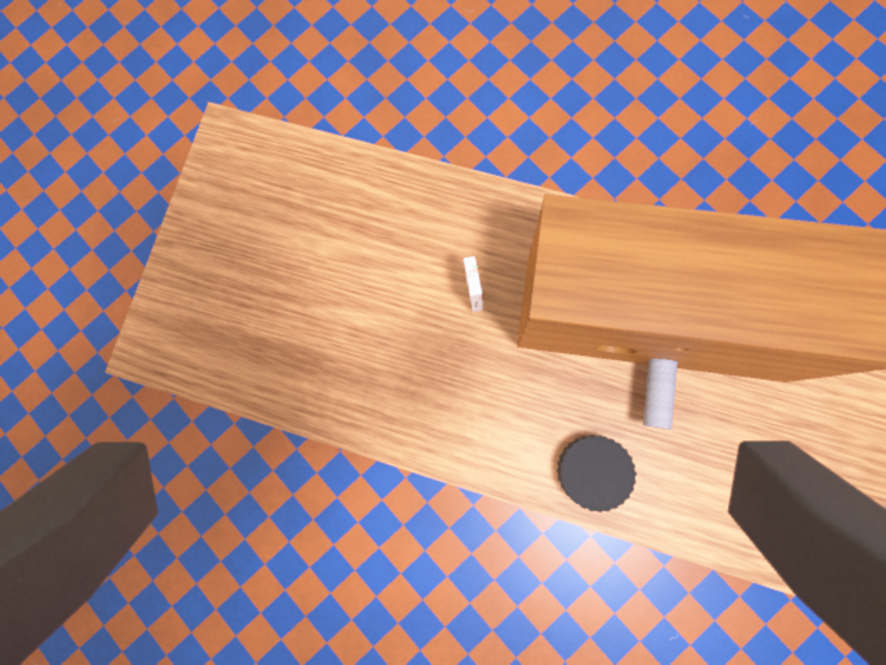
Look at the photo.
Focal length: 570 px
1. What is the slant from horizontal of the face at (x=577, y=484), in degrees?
0
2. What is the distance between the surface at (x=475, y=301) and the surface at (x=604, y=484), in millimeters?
135
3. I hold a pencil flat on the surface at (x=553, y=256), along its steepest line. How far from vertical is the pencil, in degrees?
90
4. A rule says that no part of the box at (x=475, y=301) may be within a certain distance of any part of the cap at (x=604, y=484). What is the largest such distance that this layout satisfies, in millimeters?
103
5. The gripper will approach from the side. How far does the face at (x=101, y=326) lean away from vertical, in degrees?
90
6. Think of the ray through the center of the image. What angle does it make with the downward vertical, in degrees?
10
